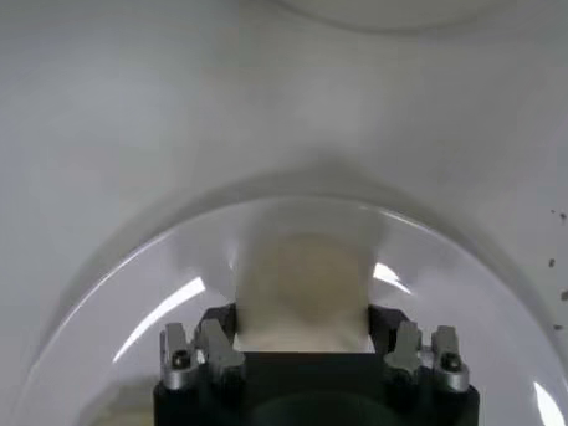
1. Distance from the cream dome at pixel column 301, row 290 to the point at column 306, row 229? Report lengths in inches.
1.4
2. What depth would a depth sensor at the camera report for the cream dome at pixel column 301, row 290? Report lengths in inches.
9.3
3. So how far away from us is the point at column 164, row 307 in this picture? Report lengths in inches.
9.1
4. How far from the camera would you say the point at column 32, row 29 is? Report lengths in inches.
10.4
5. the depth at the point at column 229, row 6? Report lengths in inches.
10.6
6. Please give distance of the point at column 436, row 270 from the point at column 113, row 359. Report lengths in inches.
7.5
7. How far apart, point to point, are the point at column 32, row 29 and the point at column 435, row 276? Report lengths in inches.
11.7
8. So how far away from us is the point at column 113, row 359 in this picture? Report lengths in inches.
9.0
